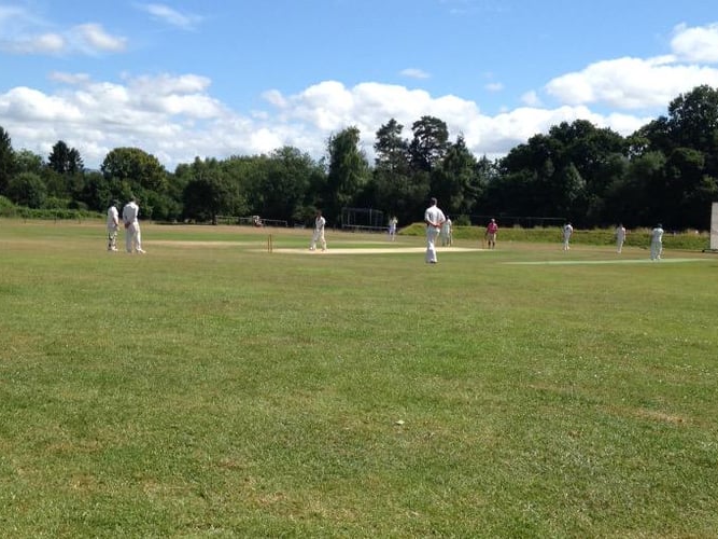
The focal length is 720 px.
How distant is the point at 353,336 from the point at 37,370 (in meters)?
3.88

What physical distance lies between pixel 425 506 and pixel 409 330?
579 cm

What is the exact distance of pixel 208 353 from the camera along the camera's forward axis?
822cm

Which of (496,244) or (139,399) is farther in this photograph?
(496,244)

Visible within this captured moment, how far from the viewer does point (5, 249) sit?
27233 mm

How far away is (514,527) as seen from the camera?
4.10 metres

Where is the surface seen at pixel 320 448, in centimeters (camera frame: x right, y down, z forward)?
(-28, 131, 523)

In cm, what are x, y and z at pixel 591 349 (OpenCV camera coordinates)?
(297, 103, 912)

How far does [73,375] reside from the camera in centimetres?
703

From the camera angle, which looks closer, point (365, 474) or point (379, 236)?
point (365, 474)

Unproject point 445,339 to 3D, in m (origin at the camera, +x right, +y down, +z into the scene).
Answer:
(1.14, 0.92, 9.48)

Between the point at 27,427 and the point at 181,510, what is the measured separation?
1989 millimetres

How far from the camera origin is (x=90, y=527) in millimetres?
3997

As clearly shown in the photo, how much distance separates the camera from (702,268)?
29.2 meters

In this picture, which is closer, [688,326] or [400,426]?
[400,426]

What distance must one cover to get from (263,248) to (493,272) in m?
18.1

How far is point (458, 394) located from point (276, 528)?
3087mm

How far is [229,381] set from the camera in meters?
7.02

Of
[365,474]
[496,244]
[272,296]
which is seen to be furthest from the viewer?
[496,244]

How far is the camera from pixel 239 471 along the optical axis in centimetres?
477

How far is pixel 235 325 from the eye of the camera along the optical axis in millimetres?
10137

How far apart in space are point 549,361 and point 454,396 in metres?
2.08

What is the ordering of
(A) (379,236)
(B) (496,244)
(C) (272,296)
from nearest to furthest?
1. (C) (272,296)
2. (B) (496,244)
3. (A) (379,236)
